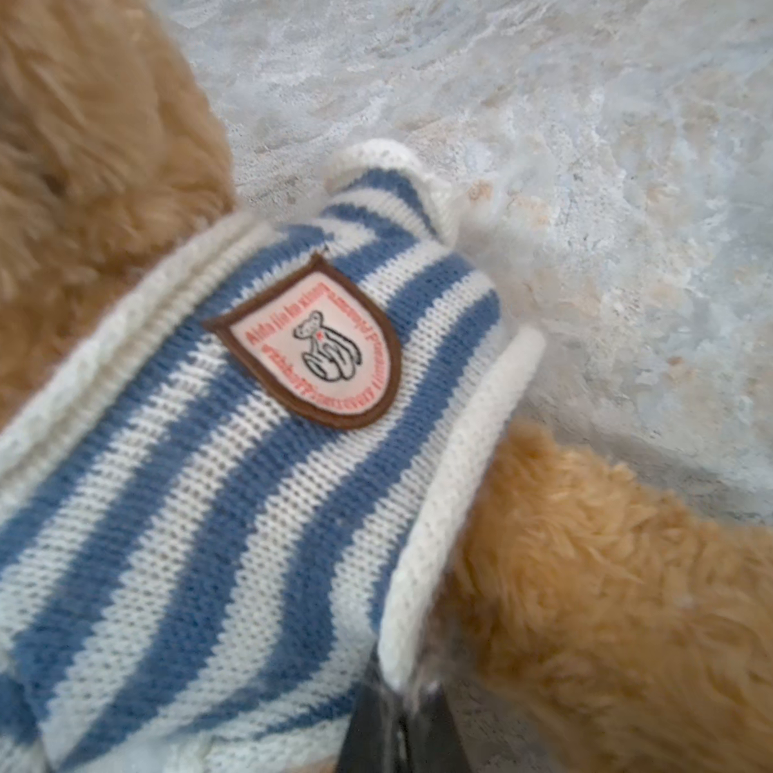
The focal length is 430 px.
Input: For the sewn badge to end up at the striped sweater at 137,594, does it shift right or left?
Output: Left
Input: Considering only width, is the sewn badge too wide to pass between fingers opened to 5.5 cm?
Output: No
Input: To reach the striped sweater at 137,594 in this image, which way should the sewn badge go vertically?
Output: Down
